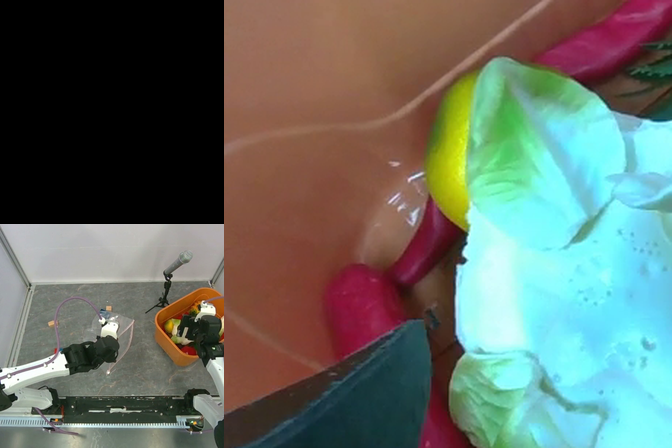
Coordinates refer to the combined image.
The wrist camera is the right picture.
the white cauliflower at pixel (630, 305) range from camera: 6in
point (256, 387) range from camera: 8in
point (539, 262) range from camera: 7in
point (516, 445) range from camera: 7in
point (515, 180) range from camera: 7in
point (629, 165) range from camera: 7in
